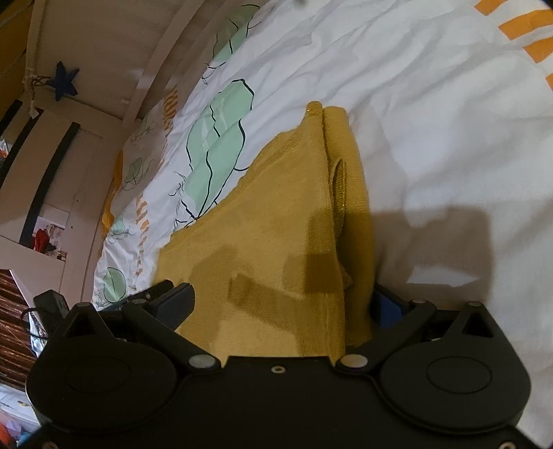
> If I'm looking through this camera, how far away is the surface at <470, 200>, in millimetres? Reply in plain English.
In camera coordinates, the surface at <470, 200> has a depth of 88 millimetres.
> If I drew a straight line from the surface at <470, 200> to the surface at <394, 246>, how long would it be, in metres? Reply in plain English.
The Euclidean distance from the surface at <470, 200> to the surface at <394, 246> measures 0.044 metres.
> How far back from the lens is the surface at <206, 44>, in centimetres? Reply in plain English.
Measured from the camera, the surface at <206, 44> is 74.5 centimetres away.
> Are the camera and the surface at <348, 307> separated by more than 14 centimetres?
no
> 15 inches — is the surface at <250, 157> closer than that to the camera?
yes
